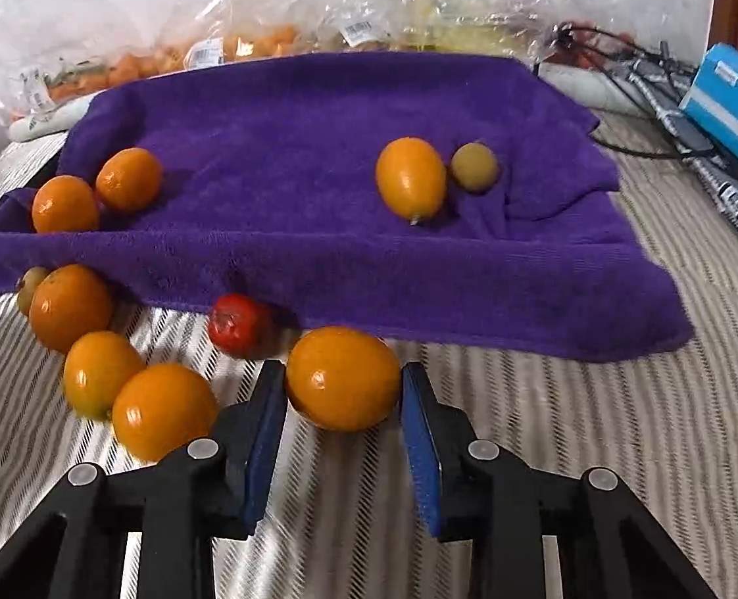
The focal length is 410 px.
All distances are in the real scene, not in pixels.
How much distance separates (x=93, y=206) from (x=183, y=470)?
17.9 cm

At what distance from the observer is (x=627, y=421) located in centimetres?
12.1

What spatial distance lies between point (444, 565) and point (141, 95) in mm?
373

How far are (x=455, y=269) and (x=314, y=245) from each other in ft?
0.154

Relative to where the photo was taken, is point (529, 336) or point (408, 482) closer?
point (408, 482)

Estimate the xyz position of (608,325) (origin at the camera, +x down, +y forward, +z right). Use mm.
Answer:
(11, 131, 88)

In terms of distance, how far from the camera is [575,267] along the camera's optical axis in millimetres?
122

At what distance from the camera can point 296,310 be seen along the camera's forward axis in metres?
0.149

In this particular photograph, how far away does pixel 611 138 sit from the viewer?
242mm

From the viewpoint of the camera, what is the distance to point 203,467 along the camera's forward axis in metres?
0.071

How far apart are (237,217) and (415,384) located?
5.25 inches

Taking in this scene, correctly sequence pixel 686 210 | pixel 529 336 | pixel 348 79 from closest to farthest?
pixel 529 336
pixel 686 210
pixel 348 79

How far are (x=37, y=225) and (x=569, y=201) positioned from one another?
26.4 centimetres

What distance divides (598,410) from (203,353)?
0.151 metres

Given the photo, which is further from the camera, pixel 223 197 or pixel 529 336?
pixel 223 197

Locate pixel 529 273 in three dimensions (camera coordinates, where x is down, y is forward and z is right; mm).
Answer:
(-8, 125, 53)

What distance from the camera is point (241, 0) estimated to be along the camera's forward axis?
31.4cm

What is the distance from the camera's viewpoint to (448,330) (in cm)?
14.5

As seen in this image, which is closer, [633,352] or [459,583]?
[459,583]

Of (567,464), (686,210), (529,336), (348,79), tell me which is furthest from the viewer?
(348,79)

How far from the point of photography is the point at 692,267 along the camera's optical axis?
0.162 m

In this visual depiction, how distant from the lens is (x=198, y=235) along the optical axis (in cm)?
13.7

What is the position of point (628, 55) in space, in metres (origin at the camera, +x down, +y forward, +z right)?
(-0.204, 0.250, 0.231)
